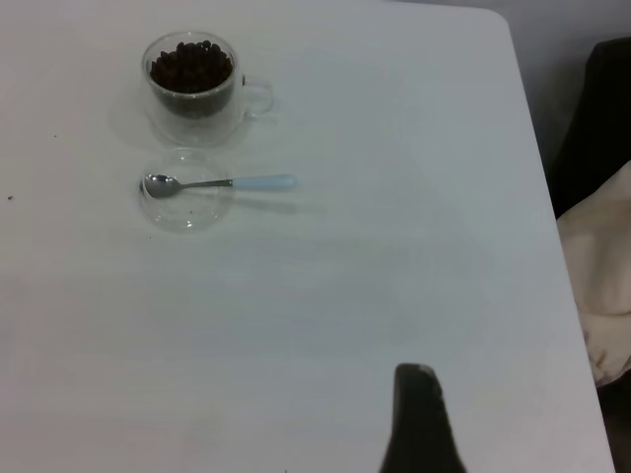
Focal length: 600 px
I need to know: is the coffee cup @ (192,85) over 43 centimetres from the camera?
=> Yes.
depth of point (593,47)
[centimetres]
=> 87.7
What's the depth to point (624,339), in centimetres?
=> 70.4
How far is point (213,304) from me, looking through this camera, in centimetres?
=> 49.7
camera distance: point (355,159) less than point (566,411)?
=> No.
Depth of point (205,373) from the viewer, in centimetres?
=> 46.6
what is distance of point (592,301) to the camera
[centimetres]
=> 71.0
